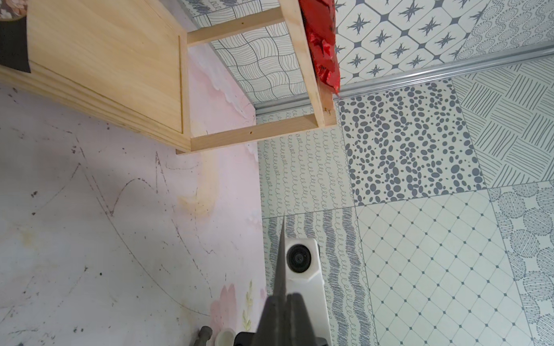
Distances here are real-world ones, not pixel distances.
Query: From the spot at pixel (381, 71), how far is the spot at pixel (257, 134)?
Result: roughly 0.581 m
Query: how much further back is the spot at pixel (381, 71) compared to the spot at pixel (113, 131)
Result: The spot at pixel (381, 71) is farther by 0.491 m.
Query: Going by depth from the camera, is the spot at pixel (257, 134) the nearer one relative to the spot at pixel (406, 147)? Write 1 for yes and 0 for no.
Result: 1
